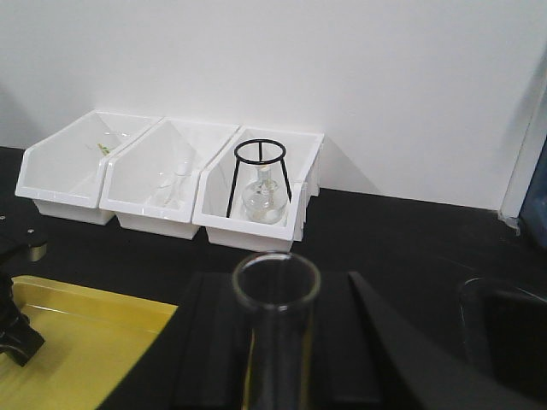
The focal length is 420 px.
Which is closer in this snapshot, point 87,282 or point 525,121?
point 87,282

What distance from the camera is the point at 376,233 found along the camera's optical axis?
2.236 ft

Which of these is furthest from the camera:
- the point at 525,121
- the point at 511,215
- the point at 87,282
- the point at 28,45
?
the point at 28,45

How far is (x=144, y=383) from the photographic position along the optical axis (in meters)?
0.071

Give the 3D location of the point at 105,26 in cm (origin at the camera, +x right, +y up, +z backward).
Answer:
(-29.7, 29.1, -75.3)

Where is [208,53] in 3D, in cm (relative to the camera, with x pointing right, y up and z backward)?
(-11.2, 23.6, -72.6)

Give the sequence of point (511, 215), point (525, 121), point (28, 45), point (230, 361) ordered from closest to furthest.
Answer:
point (230, 361), point (525, 121), point (511, 215), point (28, 45)

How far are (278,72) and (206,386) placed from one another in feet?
2.229

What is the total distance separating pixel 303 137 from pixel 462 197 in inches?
11.57

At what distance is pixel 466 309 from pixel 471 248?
0.129 meters

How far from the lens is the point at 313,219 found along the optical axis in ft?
2.347

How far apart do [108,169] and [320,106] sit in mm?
362

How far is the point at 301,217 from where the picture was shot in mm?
629

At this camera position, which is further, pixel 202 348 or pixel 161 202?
pixel 161 202

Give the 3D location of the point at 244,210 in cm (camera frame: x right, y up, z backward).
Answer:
(-4.9, -3.3, -70.0)

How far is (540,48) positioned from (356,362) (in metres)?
0.663

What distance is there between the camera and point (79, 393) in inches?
17.95

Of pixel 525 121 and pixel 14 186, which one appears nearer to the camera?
pixel 525 121

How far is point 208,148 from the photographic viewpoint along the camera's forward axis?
81.3 centimetres

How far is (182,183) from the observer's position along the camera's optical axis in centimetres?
81.3

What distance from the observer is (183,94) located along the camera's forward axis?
0.782 m

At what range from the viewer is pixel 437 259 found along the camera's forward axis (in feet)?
2.062
